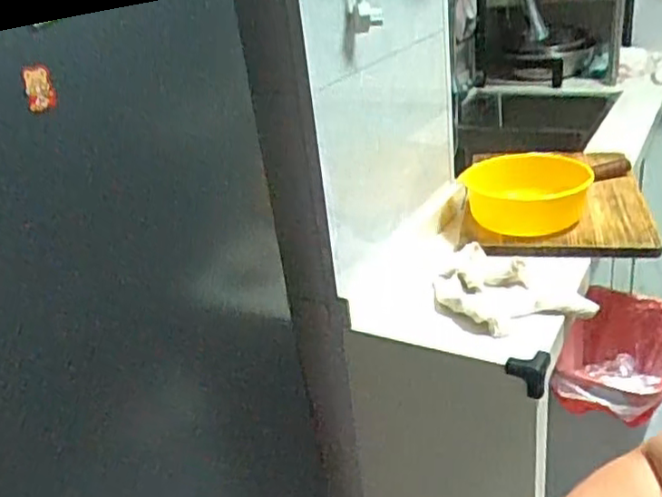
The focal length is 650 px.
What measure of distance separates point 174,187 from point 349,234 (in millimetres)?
315

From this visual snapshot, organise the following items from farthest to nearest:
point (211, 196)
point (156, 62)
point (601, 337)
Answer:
point (601, 337) > point (211, 196) > point (156, 62)

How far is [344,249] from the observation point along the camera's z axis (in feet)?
3.648

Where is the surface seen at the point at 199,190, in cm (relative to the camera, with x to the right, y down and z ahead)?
(-18.1, -8.0, 89.8)

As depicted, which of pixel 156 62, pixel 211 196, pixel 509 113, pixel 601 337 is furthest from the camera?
pixel 509 113

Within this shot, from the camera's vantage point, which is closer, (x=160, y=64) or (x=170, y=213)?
(x=160, y=64)

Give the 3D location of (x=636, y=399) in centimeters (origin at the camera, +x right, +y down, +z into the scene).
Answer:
(42.0, 20.8, 89.5)

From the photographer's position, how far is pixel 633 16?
2135mm

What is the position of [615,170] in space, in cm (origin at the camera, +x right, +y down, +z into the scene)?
(56.0, -15.4, 127.9)

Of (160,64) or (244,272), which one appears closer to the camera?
(160,64)

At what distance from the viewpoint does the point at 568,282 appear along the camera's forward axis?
971mm

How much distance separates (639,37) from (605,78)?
0.175 meters

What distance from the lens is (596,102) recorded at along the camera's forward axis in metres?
2.053

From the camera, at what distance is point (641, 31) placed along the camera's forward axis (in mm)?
2167

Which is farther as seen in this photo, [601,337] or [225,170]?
[601,337]

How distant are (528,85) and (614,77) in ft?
0.924

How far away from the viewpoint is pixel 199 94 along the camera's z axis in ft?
2.641

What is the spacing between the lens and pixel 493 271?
1079mm

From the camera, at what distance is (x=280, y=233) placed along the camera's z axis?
2.881 ft

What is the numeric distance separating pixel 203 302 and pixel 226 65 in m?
0.379

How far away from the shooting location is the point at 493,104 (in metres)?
2.321

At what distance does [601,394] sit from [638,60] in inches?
65.62

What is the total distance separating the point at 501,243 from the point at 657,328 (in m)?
0.302
